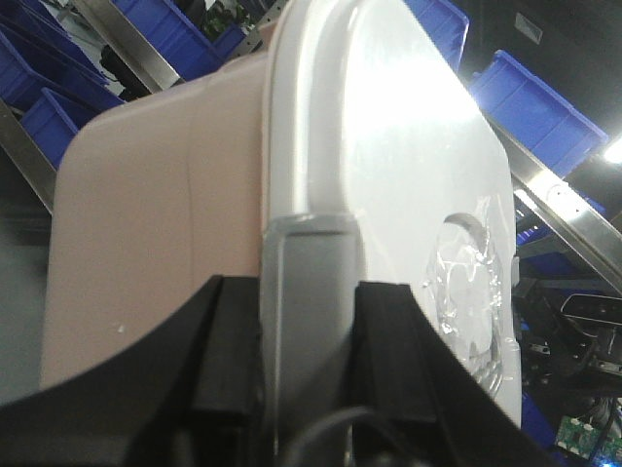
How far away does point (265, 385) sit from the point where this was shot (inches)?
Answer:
3.7 in
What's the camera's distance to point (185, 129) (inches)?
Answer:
6.0 in
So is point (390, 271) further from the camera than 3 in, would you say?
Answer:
yes
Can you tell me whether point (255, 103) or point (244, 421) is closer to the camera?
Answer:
point (244, 421)
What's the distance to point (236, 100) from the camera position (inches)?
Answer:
5.5 in
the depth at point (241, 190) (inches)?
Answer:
5.3 in
